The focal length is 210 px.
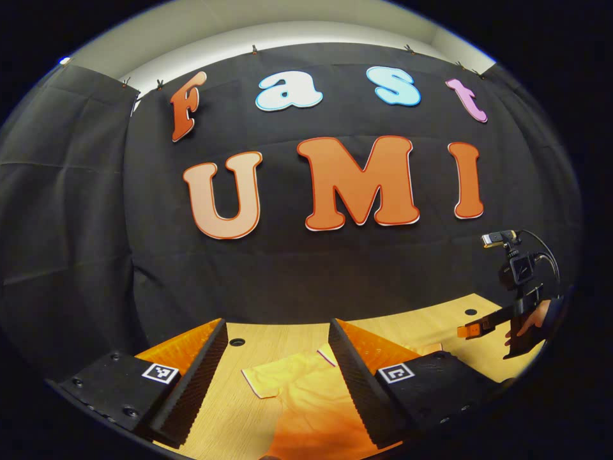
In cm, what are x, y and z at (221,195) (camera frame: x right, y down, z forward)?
(-27.4, -13.2, 62.0)

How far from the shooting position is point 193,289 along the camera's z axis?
0.637m

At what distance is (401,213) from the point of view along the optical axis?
59.1 centimetres

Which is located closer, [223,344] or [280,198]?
[223,344]

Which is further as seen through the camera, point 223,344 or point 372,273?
point 372,273

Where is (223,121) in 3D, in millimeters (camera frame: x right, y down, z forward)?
(-278, -447, 590)

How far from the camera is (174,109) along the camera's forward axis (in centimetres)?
58.2

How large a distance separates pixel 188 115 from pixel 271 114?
1.124ft

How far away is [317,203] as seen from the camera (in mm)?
606

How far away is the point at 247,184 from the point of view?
612mm

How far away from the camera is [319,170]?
1.945 feet

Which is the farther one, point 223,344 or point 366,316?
point 366,316

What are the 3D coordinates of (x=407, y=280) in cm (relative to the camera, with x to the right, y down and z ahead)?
(35.8, 19.4, 63.1)

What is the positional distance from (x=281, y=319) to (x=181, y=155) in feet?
2.567

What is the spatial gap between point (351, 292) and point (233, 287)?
40.3 centimetres

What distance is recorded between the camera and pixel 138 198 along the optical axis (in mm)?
584

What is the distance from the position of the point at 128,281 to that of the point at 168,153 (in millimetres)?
598

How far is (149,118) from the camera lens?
57.0 centimetres

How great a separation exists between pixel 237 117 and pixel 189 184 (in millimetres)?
319

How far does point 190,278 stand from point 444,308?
0.980 meters

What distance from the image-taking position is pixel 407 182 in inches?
22.70
